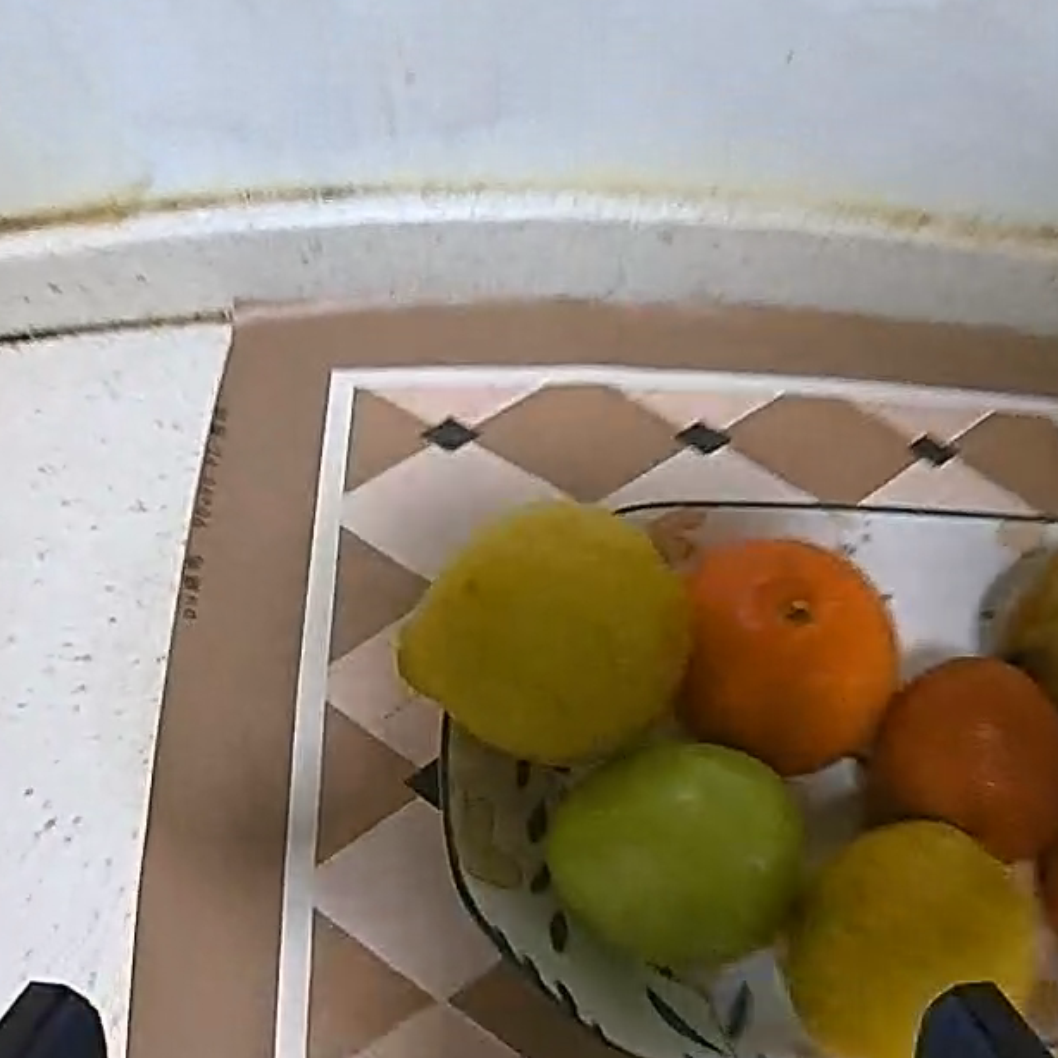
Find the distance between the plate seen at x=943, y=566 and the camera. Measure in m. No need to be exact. 0.30 meters.
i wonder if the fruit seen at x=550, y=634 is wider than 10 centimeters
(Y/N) N.
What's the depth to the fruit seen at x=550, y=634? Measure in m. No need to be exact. 0.23 meters.
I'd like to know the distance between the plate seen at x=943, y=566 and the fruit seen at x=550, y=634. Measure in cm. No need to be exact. 15 centimeters.
